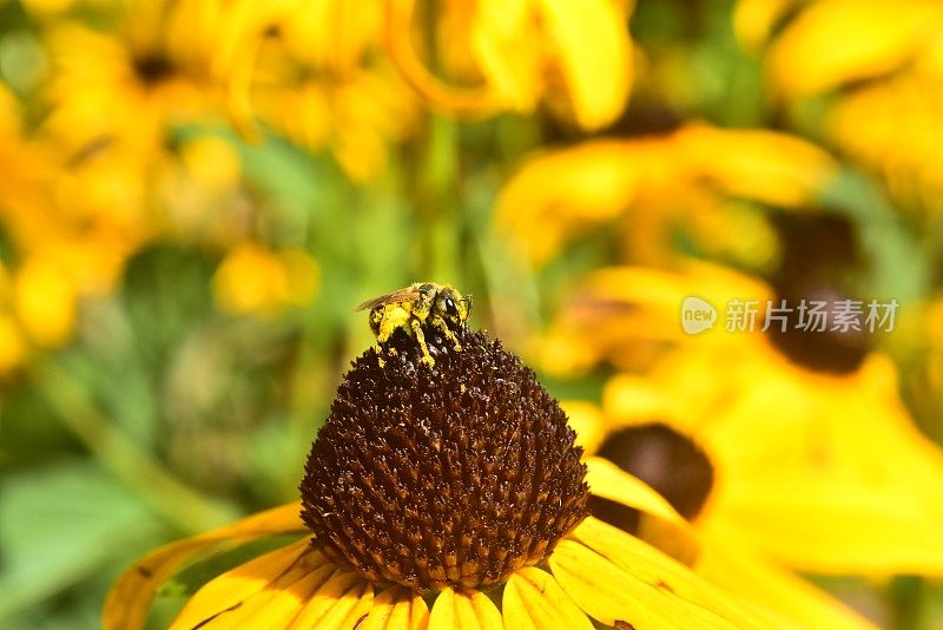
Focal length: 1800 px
Between the dark brown flower cone at <442, 466> and the green stem at <126, 455>, the greater distance from the camera belongs to the green stem.
The estimated depth of the yellow flower at <663, 192> from the camera is 23.6 cm.
The z-distance from the camera to the bee at <419, 314> is 13.5 cm.
The yellow petal at <758, 163> lies at roughly 22.8 cm from the camera.
The camera is separated from the point at <231, 70> by 17.4 cm.
As the crow flies, the bee at <419, 314> to the dark brown flower cone at <442, 466> is 1.2 cm.
Of the point at <625, 325> and the point at <414, 353>, the camera is farther from the point at <625, 325>.
The Euclidean distance from the yellow petal at <758, 163> to the yellow flower at <663, 192> measures 1.5 cm.
